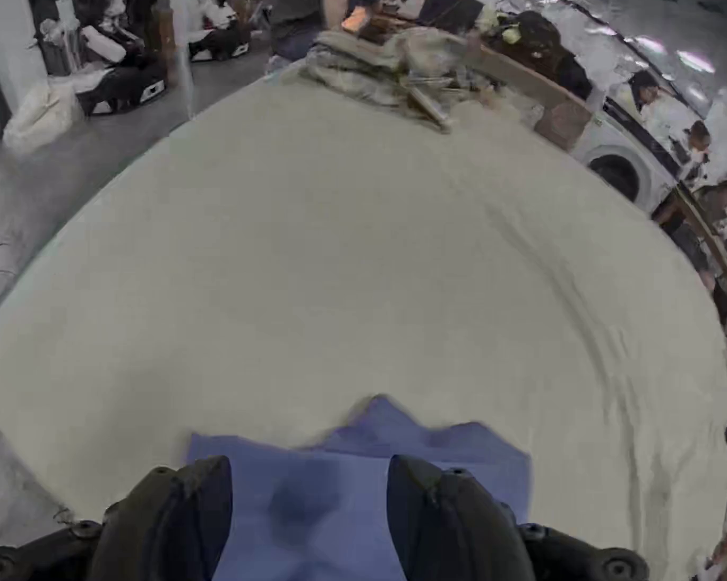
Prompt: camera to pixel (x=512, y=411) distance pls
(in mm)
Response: 237

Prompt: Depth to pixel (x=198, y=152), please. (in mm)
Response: 325

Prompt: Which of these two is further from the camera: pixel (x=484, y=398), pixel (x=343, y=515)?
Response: pixel (x=484, y=398)

